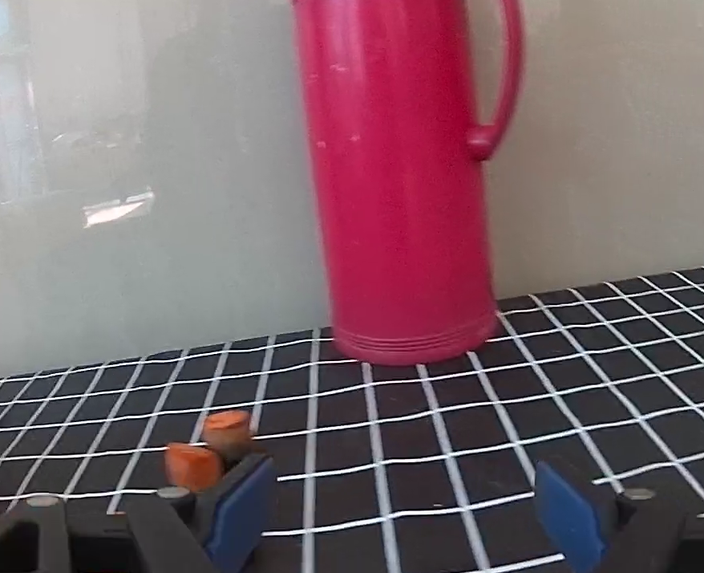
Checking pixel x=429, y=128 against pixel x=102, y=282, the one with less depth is pixel x=429, y=128.
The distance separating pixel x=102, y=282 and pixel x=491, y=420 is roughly 15.0 in.
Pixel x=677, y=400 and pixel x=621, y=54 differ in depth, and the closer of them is pixel x=677, y=400.
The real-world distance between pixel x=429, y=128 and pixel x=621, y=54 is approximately 9.6 in.
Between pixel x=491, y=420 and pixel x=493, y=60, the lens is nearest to pixel x=491, y=420.
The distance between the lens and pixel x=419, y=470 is 11.9 in.
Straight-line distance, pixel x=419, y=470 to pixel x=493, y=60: 13.8 in.
